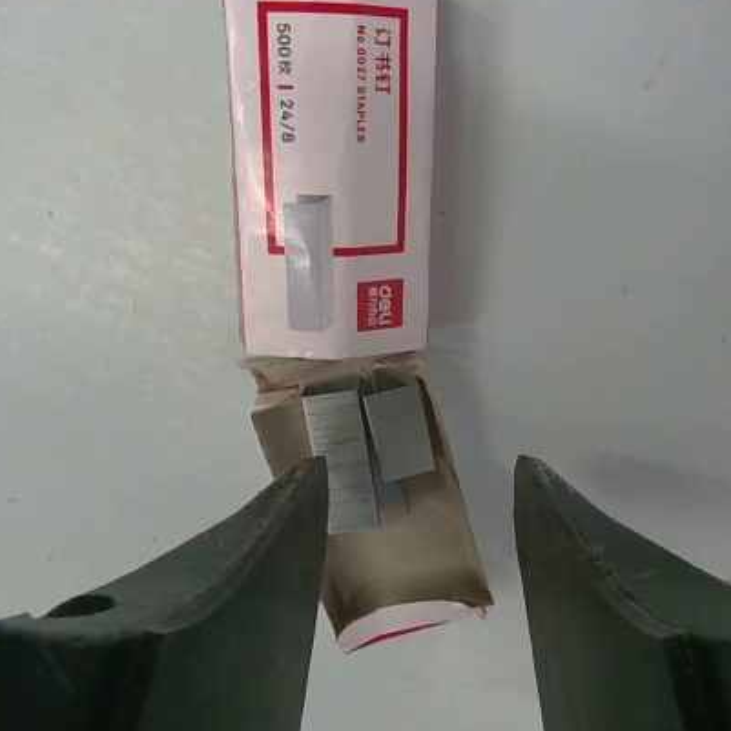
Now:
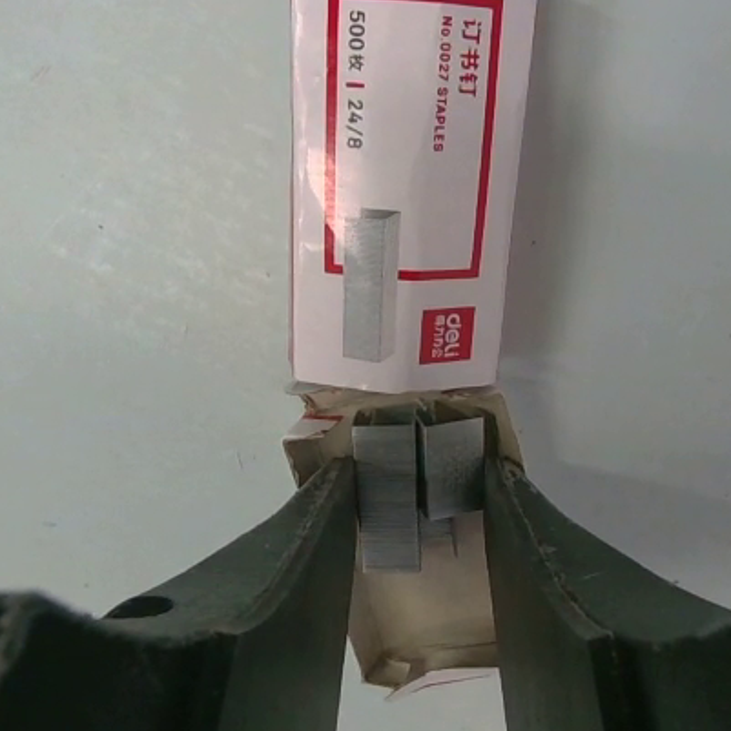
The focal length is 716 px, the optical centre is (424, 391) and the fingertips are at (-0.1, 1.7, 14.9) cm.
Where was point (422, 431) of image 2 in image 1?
[365, 401]
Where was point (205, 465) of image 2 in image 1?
[158, 435]
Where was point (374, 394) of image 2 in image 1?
[319, 364]
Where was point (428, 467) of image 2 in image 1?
[376, 433]
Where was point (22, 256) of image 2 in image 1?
out of view
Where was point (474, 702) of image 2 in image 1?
[425, 652]
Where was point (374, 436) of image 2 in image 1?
[323, 403]
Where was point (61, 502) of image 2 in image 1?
[21, 477]
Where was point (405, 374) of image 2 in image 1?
[345, 341]
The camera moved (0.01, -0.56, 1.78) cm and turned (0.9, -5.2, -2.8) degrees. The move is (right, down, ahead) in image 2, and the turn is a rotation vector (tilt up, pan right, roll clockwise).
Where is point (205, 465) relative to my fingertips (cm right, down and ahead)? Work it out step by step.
In image 1: (158, 435)
Lens distortion: small
Corrected for the turn = (158, 435) rotated by (-0.9, 5.2, 2.8) degrees = (227, 434)
Shift in y = 434 - 465 = -31 px
Pixels from centre = 434 - 391 = 43 px
Depth = (focal length * move down - pixels from centre * move ahead) / shift = (716 * (-0.56) - 43 * 1.78) / (-31) = (-400.96 - 76.54) / (-31) = -477.5 / (-31) = 15.4 cm
Right of the camera = (x - centre x) * depth / focal length = (205 - 424) * 15.4 / 716 = -4.7 cm
Down from the camera = (y - centre y) * depth / focal length = (465 - 391) * 15.4 / 716 = 1.6 cm
Offset = (right, down, depth) - fingertips = (-4.7, 1.6, 15.4) - (-0.1, 1.7, 14.9) = (-4.6, -0.1, 0.5) cm
Between the fingers? maybe
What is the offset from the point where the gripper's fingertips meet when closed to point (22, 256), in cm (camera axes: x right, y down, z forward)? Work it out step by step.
In image 1: out of view, so can't triangulate
Depth: about 13.7 cm
Right of the camera = (x - centre x) * depth / focal length = (22 - 424) * 13.7 / 716 = -7.7 cm
Down from the camera = (y - centre y) * depth / focal length = (256 - 391) * 13.7 / 716 = -2.6 cm
Offset = (right, down, depth) - fingertips = (-7.7, -2.6, 13.7) - (-0.1, 1.7, 14.9) = (-7.6, -4.3, -1.2) cm
Between the fingers? no
